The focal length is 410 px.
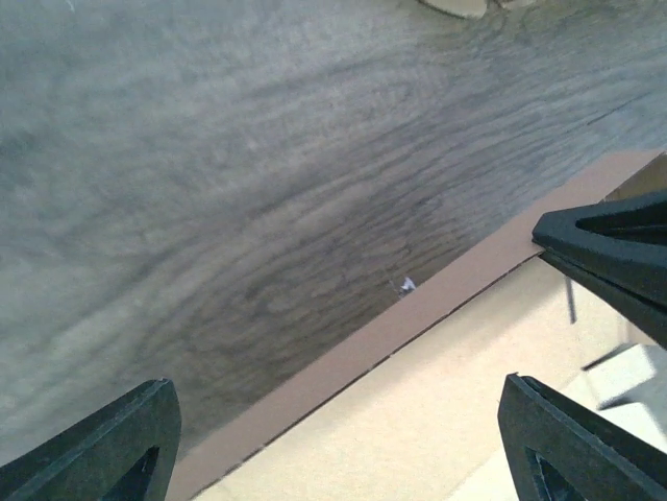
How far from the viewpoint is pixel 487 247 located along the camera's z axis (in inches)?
7.16

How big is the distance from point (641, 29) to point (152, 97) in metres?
0.378

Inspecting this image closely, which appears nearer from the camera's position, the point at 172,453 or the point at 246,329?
the point at 172,453

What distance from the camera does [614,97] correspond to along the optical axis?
31.1 centimetres

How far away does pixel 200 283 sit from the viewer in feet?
0.717

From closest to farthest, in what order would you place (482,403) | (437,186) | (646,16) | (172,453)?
1. (172,453)
2. (482,403)
3. (437,186)
4. (646,16)

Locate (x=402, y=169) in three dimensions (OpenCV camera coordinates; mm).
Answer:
(41, -53, 258)

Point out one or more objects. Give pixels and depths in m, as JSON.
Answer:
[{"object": "sheet", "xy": [448, 418], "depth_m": 0.228}]

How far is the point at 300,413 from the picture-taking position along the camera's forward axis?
0.455 ft

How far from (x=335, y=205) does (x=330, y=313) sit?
0.209ft

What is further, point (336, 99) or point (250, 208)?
point (336, 99)

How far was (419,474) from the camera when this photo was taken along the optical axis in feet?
0.746

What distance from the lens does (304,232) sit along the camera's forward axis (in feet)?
0.777

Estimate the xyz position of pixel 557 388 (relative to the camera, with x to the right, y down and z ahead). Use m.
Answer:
(0.141, 0.086, 0.259)

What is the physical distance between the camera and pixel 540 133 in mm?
289

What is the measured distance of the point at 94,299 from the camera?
205mm

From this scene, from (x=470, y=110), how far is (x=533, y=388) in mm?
236

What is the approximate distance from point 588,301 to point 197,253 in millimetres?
234
